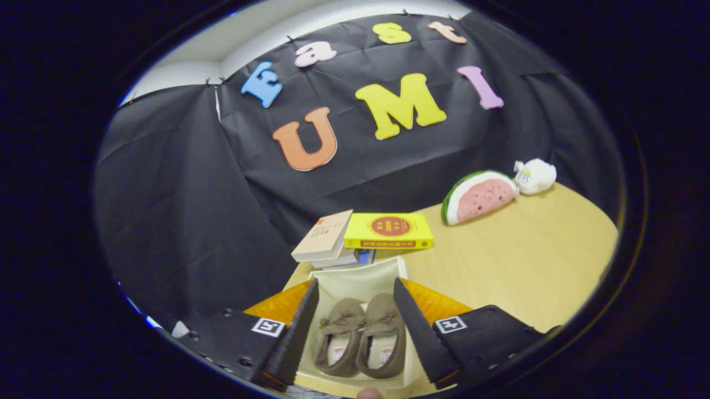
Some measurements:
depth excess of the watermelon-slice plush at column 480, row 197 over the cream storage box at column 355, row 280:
0.18 m
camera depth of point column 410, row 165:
0.81 m
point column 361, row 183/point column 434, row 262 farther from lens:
point column 361, row 183
